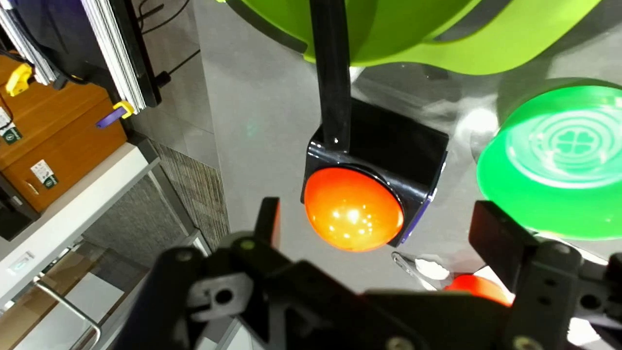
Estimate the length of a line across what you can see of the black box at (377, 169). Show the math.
True span ≈ 10.8 cm
Opposite edges: (311, 137), (433, 197)
Apparent span = sqrt((433 - 311)^2 + (197 - 137)^2) = 136 px
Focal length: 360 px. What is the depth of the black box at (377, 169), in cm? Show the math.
Distance = focal length * true span / apparent span = 360 * 10.8 / 136 = 28.6 cm
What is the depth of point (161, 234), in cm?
349.9
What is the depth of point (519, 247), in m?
0.126
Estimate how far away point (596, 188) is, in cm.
27.7
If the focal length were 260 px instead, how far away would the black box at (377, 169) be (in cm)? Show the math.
Distance = focal length * true span / apparent span = 260 * 10.8 / 136 = 20.6 cm
